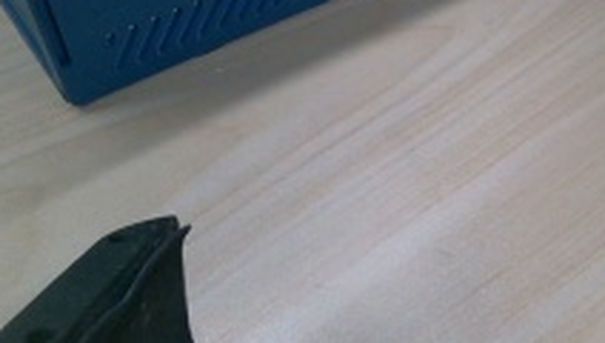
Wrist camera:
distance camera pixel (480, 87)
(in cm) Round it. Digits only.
19

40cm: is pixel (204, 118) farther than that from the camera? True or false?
false

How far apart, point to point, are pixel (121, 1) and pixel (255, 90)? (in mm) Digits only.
44

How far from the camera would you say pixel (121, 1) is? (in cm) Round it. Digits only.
16

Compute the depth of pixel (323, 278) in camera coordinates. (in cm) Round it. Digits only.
15

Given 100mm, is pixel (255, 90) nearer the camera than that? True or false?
false

